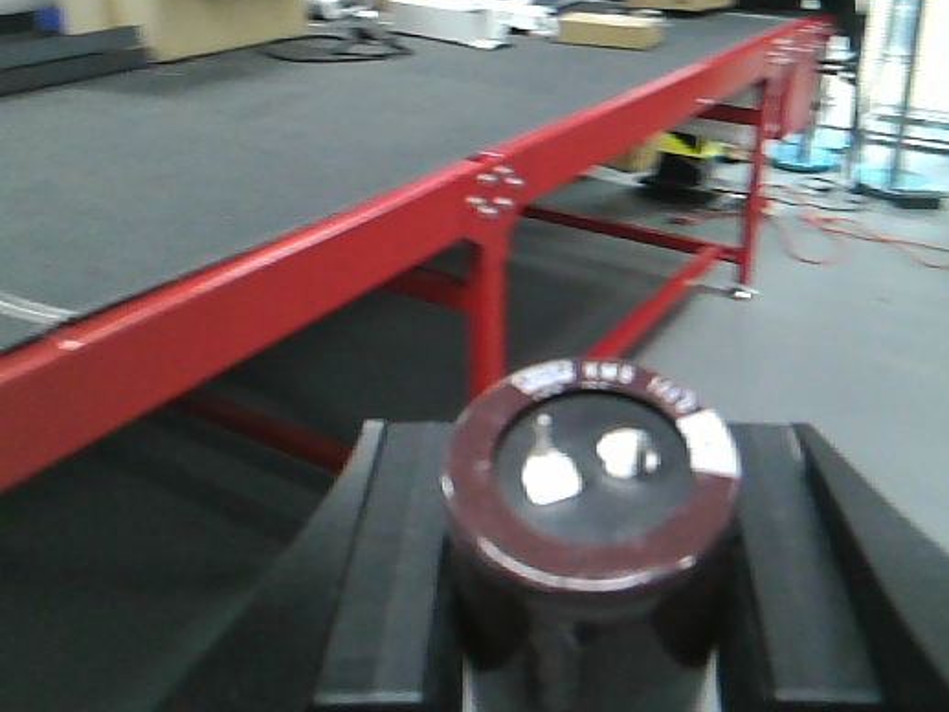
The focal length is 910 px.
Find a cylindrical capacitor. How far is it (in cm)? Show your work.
Location: (590, 483)
Endpoints: (452, 535), (729, 535)
Size in pixels = 729 - 452 = 277 px
True size ~ 2.7 cm
Distance = focal length * true size / size in pixels = 910 * 2.7 / 277 = 8.9 cm
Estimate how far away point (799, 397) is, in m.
2.47
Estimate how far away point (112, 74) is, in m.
1.26
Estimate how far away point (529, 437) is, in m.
0.10
